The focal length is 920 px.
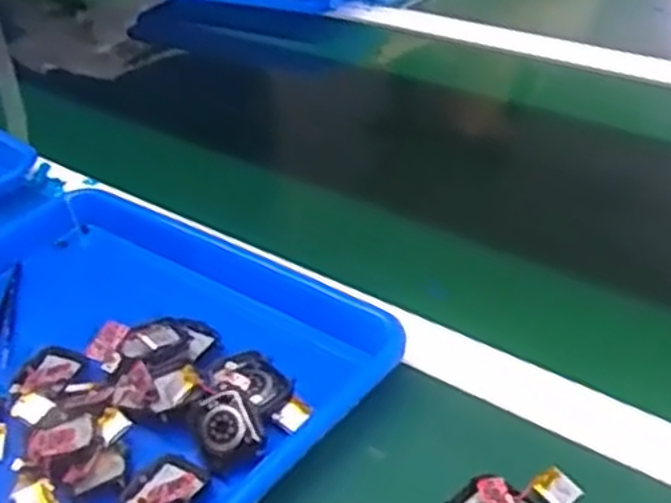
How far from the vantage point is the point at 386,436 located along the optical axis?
509 millimetres

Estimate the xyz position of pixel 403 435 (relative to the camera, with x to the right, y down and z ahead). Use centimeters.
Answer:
(3.7, 10.2, 50.8)

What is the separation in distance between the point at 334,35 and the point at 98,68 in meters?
0.452

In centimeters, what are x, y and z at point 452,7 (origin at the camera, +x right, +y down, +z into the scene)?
(14.0, -29.3, 111.3)

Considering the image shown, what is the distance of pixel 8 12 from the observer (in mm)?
1540

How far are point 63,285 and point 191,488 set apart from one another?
0.248 metres

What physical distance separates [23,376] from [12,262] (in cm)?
13.4

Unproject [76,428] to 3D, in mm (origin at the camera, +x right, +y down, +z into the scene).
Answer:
(-145, 99, 513)

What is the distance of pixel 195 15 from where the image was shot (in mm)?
1170

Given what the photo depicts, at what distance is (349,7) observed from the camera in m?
1.030

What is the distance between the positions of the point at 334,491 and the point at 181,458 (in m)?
0.091

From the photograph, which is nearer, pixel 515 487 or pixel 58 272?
pixel 515 487

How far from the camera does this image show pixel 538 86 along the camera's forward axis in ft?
4.962

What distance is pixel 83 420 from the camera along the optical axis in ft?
1.701

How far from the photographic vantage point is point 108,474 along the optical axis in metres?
0.508

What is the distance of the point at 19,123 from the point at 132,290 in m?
1.079

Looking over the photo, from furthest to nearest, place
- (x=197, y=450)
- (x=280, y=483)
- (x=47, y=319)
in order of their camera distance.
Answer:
(x=47, y=319)
(x=197, y=450)
(x=280, y=483)

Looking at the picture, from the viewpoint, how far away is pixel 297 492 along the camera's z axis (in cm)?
47.7

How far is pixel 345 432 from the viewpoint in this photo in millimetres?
506

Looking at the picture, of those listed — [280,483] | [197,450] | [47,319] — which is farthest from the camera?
[47,319]

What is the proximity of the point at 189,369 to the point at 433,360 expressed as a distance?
0.148 metres

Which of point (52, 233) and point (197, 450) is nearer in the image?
point (197, 450)

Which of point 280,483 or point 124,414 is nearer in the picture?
point 280,483
